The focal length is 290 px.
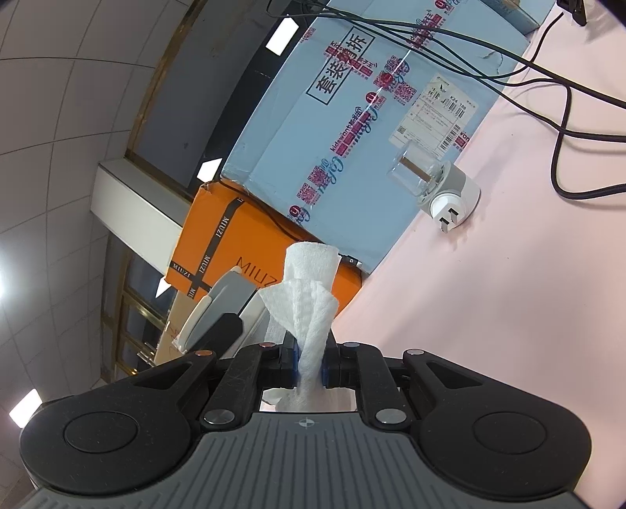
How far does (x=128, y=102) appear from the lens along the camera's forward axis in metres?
1.884

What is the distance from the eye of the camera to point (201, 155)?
12.407ft

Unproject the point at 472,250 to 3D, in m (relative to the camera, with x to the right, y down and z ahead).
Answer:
(0.135, -0.009, 0.208)

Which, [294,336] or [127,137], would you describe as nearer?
[294,336]

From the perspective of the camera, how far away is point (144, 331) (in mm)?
3538

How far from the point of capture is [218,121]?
3584 mm

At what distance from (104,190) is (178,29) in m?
1.565

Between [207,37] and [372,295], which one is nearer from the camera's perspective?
[372,295]

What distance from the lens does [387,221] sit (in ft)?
1.357

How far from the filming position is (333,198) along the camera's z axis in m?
0.418

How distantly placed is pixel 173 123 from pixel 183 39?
1.061 meters

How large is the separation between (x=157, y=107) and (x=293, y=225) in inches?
107.30

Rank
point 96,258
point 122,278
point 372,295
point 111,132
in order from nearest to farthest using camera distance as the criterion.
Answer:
point 372,295 → point 111,132 → point 96,258 → point 122,278

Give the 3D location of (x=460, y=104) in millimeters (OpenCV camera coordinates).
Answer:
(220, -222, 326)

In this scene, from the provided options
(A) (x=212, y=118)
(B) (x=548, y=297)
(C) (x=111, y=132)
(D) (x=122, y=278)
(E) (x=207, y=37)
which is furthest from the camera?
(A) (x=212, y=118)

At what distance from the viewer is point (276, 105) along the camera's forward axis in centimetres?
38.6

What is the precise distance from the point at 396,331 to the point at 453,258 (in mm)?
84

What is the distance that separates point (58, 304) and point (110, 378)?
2446 mm

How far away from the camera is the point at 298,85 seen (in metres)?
0.369

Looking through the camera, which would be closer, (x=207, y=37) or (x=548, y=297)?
(x=548, y=297)

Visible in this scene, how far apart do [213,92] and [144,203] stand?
6.293 feet

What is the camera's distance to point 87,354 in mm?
3411

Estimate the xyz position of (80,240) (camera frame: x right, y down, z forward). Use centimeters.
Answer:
(-223.8, -21.3, 228.5)
